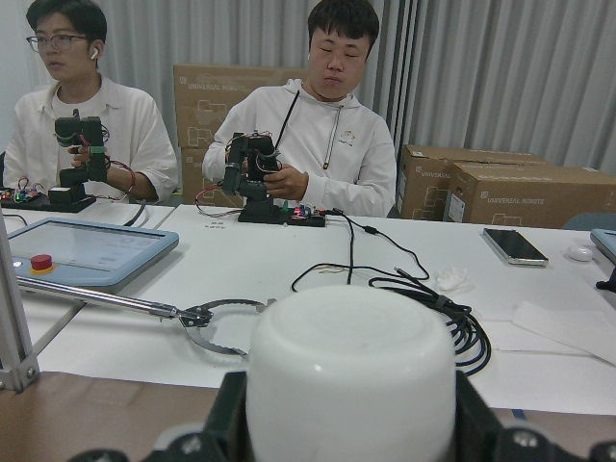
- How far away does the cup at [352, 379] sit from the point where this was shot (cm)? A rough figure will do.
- ~10 cm
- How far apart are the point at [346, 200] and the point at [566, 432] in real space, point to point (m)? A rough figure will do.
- ~0.94 m
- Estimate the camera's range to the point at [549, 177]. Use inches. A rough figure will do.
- ~99 in
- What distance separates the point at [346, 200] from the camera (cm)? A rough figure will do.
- ~128 cm
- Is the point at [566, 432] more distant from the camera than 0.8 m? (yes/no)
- no
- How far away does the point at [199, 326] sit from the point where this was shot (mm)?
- ~611 mm
